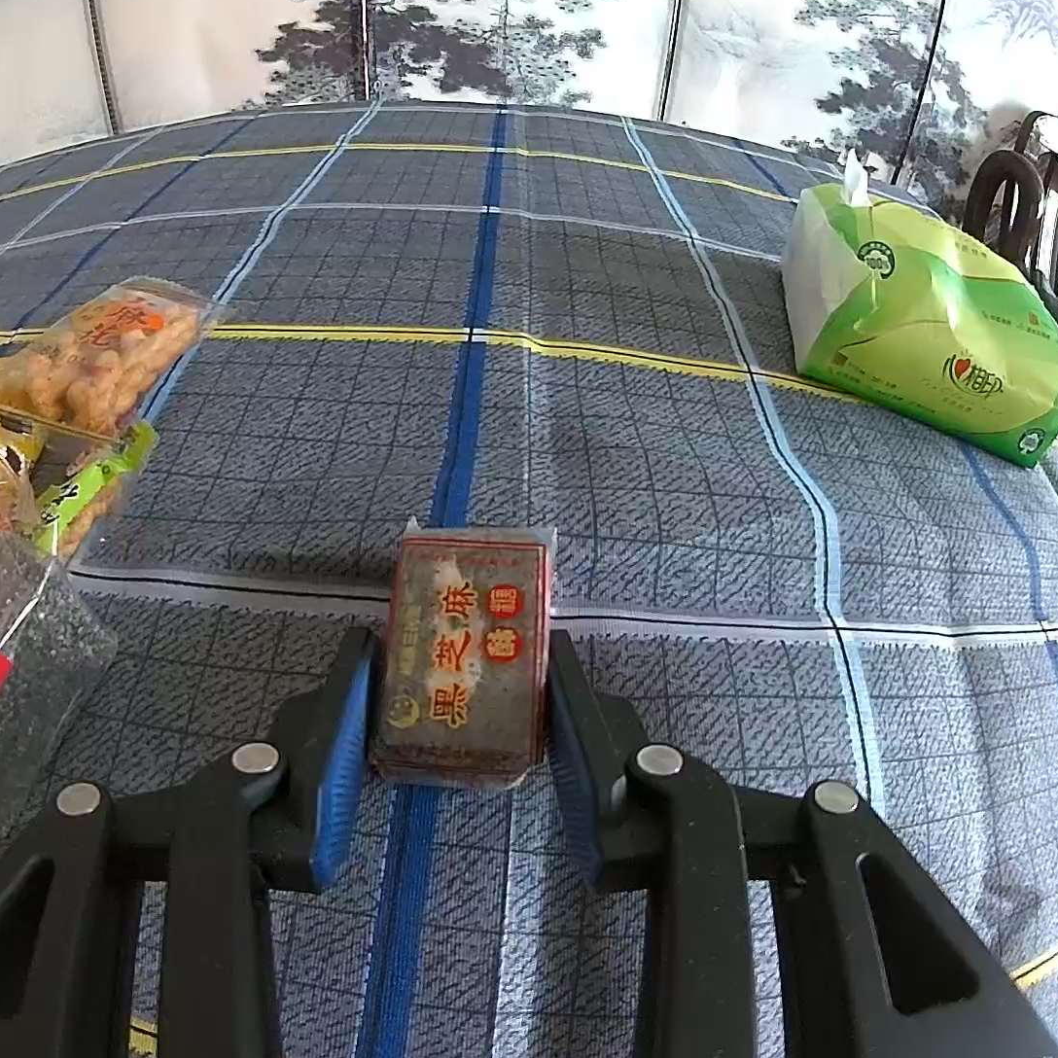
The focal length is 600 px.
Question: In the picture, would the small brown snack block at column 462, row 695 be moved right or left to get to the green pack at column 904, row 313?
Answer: right

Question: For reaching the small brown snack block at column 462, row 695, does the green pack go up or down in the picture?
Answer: down

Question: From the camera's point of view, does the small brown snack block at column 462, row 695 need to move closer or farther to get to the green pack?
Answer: farther

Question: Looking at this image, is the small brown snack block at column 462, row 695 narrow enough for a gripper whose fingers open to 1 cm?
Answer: no

